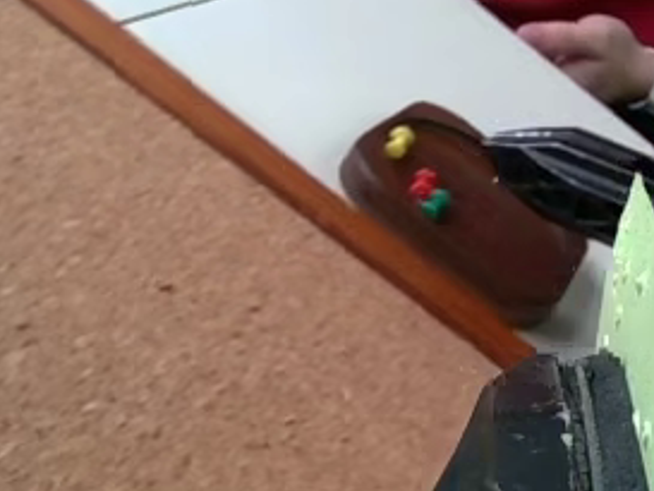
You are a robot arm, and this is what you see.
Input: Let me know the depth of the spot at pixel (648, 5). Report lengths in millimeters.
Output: 766 mm.
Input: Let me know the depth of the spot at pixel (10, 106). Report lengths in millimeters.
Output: 253 mm.
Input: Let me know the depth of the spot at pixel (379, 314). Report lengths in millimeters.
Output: 265 mm.
